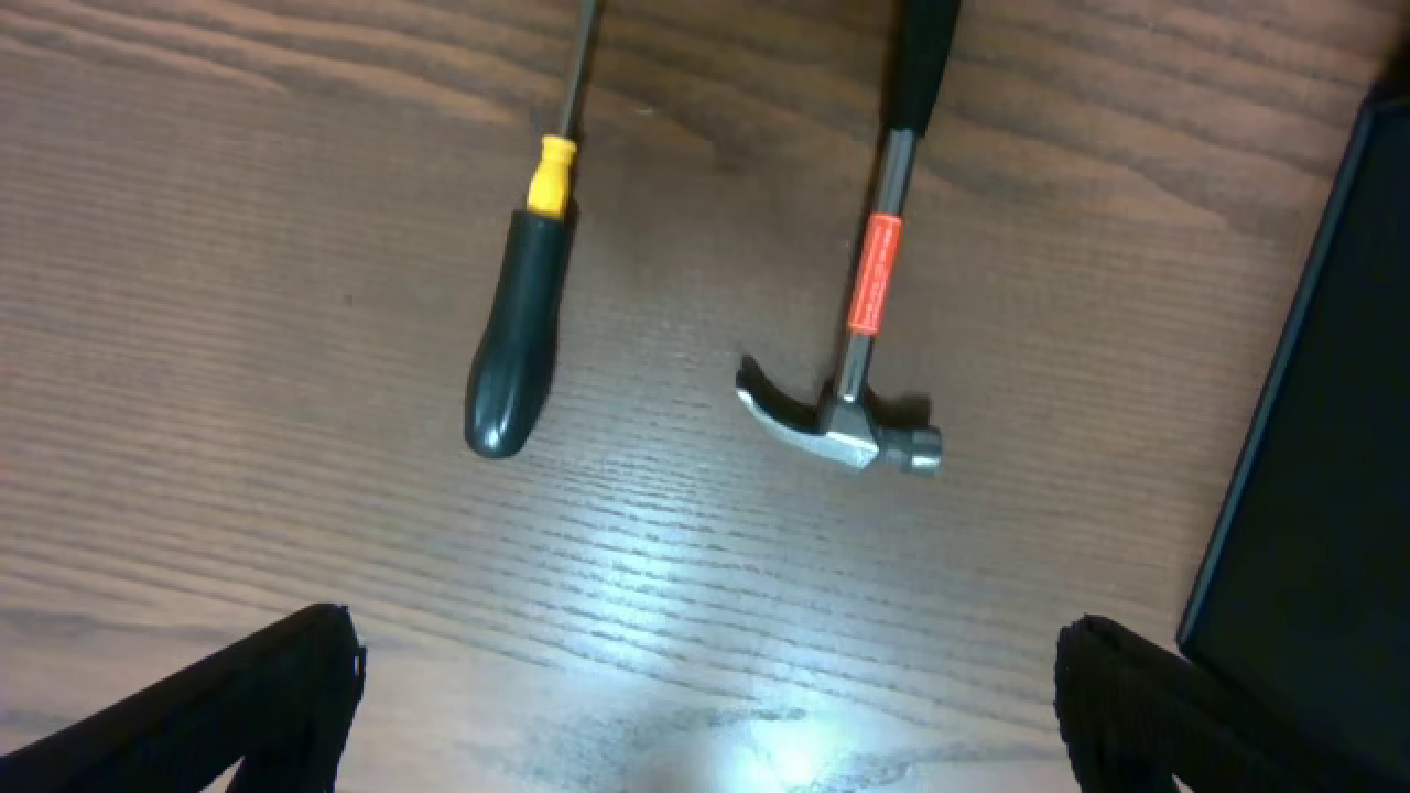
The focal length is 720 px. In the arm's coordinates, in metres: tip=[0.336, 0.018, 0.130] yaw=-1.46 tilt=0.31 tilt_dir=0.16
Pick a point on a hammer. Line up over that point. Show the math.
Hammer: pixel (833, 430)
Going straight down, the gripper lands at: (714, 438)
Gap right in the picture ≈ 0.036 m
Gap up in the picture ≈ 0.006 m
Picture right, in the arm's axes = (cos(yaw), sin(yaw)) = (cos(-1.46), sin(-1.46)) = (0.111, -0.994)
Picture up, in the arm's axes = (-sin(yaw), cos(yaw)) = (0.994, 0.111)
Move = gap right * picture right + gap up * picture up = 0.036 * (0.111, -0.994) + 0.006 * (0.994, 0.111) = (0.010, -0.035) m
New position = tip + move = (0.336, 0.018) + (0.010, -0.035) = (0.346, -0.017) m
Length of the move = sqrt(0.010^2 + (-0.035)^2) = 0.036 m
Already lined up (within 0.02 m)? 0.036 >= 0.02, so no
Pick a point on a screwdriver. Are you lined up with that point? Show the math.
Screwdriver: pixel (512, 371)
Going straight down, the gripper lands at: (714, 438)
Gap right in the picture ≈ -0.062 m
Gap up in the picture ≈ 0.024 m
Picture right, in the arm's axes = (cos(yaw), sin(yaw)) = (cos(-1.46), sin(-1.46)) = (0.111, -0.994)
Picture up, in the arm's axes = (-sin(yaw), cos(yaw)) = (0.994, 0.111)
Move = gap right * picture right + gap up * picture up = -0.062 * (0.111, -0.994) + 0.024 * (0.994, 0.111) = (0.017, 0.064) m
New position = tip + move = (0.336, 0.018) + (0.017, 0.064) = (0.353, 0.082) m
Length of the move = sqrt(0.017^2 + 0.064^2) = 0.066 m
Lined up (within 0.02 m)? 0.066 >= 0.02, so no
